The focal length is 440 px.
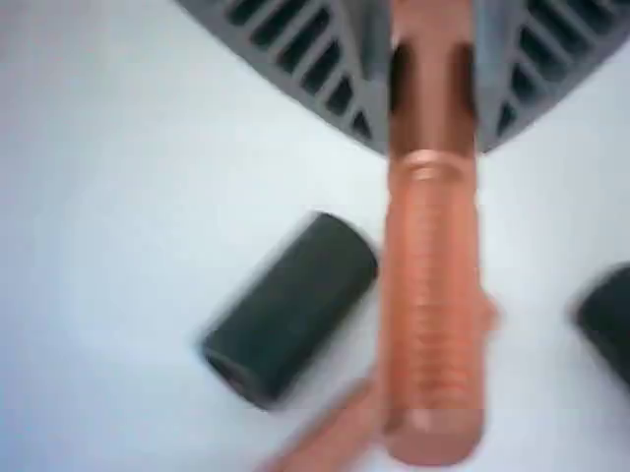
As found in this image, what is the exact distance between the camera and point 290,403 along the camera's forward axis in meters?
0.26

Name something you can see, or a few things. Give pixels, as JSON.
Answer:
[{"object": "copper bolt", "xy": [433, 296]}]
